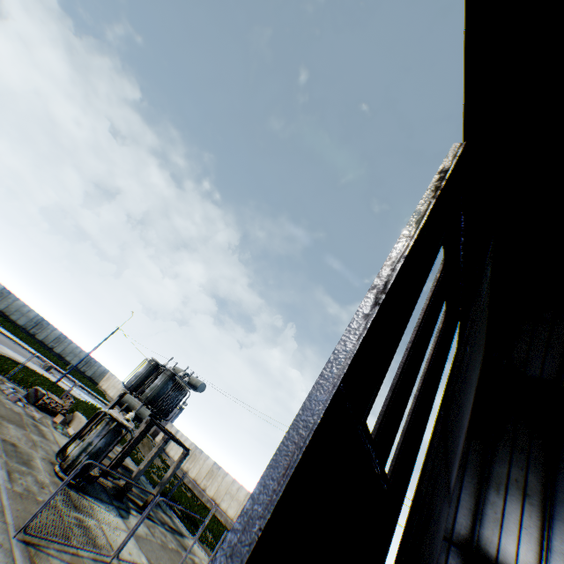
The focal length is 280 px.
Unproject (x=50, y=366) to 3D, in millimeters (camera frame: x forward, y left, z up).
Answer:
(31859, 26135, -9508)

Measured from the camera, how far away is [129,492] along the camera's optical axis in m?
17.1

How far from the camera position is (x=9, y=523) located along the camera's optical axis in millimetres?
7906

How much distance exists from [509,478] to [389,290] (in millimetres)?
9793

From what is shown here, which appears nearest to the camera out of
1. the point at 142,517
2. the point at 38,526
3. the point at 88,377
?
the point at 38,526

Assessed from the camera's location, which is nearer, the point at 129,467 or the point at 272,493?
the point at 272,493

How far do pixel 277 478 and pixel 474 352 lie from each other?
5898 mm

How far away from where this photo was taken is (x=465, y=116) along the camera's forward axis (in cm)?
517

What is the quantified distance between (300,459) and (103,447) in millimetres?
15417

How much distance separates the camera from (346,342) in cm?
288

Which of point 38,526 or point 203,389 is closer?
point 38,526

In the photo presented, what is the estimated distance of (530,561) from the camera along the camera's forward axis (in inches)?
297

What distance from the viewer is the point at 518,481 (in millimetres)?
8492

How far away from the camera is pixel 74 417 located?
797 inches

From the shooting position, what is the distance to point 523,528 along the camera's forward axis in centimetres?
793

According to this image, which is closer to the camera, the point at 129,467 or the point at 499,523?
the point at 499,523

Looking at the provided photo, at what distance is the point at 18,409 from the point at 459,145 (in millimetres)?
23008

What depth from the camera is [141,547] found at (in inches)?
479

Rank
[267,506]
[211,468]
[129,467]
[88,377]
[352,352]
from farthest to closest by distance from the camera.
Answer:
[88,377]
[211,468]
[129,467]
[352,352]
[267,506]

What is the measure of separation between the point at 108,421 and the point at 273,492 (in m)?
15.3

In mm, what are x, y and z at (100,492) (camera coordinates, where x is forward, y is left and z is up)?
(14016, 9044, -10446)

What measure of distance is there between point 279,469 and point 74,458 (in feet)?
51.2

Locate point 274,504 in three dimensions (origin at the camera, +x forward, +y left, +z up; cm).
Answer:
(203, 5, -160)
